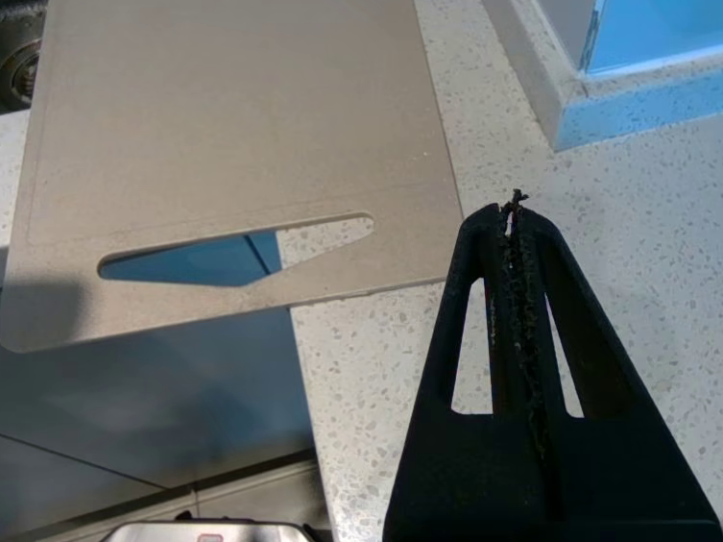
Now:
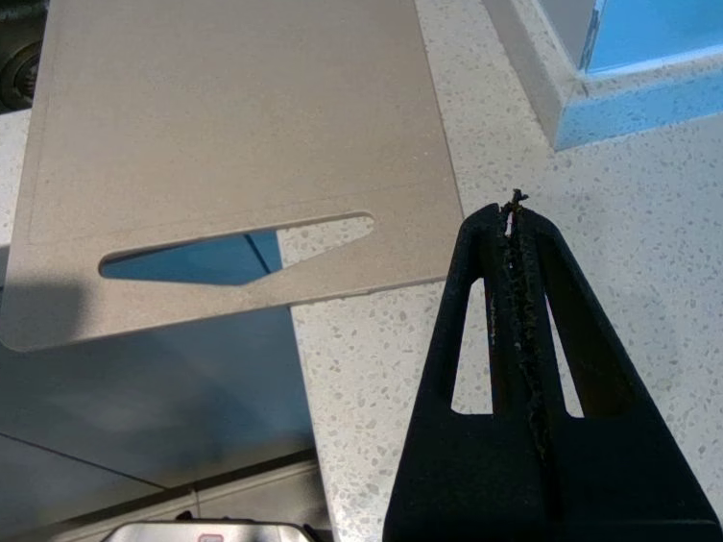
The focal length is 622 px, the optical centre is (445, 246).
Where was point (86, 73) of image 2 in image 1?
[85, 73]
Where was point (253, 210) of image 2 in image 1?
[252, 211]
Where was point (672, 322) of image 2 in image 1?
[672, 323]
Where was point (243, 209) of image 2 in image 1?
[242, 210]
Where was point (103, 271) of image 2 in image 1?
[102, 272]
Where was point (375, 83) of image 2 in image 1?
[375, 83]
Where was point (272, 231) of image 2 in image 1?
[271, 232]
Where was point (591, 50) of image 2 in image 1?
[591, 50]
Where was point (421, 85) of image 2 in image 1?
[421, 85]
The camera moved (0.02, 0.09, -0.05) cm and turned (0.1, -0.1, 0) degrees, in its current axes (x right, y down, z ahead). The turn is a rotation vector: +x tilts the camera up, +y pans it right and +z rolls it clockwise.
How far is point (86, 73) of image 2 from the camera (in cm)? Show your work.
In image 1: (85, 73)
Lens distortion: small
Without the rotation = (85, 73) rotated by (-0.1, 0.1, 0) degrees = (87, 74)
Parallax in x = 87 - 86 = 1 px, too small to triangulate
Depth: about 41.5 cm
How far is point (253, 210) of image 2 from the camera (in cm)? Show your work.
In image 1: (252, 211)
Lens distortion: small
Without the rotation = (252, 211) rotated by (-0.1, 0.1, 0) degrees = (253, 212)
Parallax in y = 212 - 210 = 2 px, too small to triangulate
Depth: about 37.0 cm
